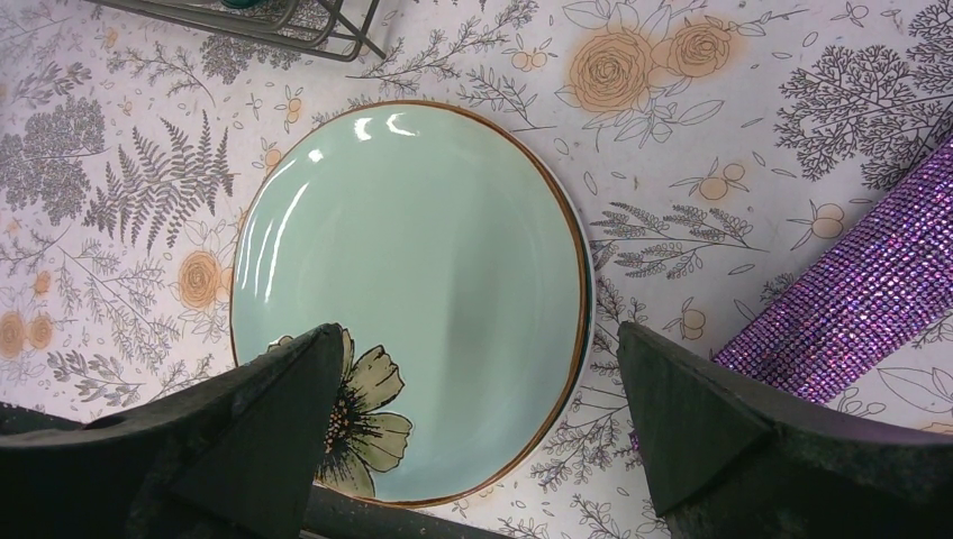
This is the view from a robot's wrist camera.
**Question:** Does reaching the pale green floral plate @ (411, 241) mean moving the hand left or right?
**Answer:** left

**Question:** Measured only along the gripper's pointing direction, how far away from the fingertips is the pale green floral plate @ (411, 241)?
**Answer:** 0.096m

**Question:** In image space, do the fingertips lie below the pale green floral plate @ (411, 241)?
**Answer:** yes

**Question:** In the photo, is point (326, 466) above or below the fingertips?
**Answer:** below

